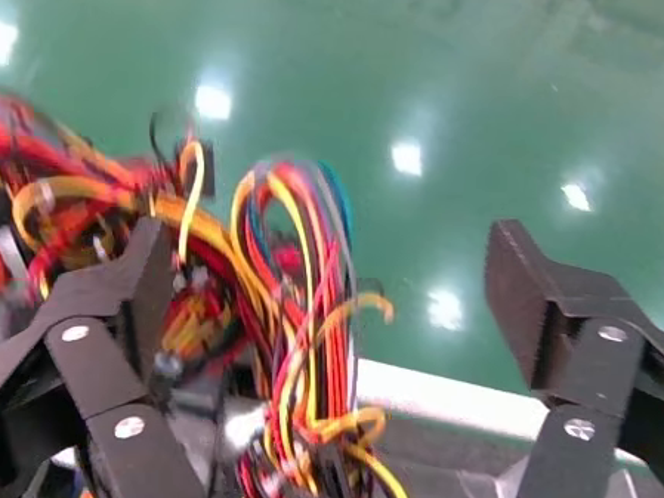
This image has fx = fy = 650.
Tell me how far into the scene the point at 472,399 sits, measured from the camera. Answer in centimeters. -> 43.7cm or so.
What's the camera's distance to the point at 407,389 (centimeters)? -> Around 42.2cm.
How far off is the point at 235,387 from whoever took this picture (centimeters)? -> Maybe 28.4cm.
